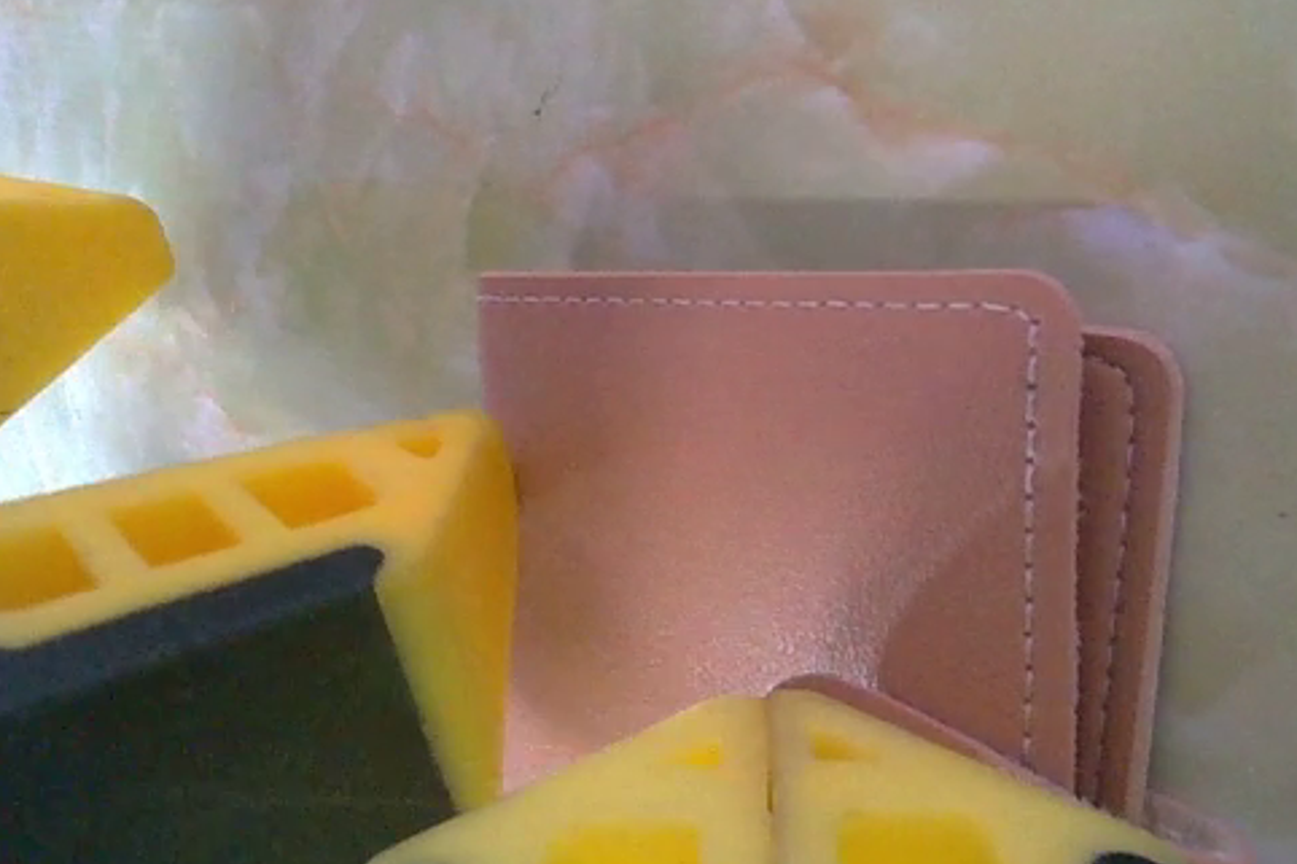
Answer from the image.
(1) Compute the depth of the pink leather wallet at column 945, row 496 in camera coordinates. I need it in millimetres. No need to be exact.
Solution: 92
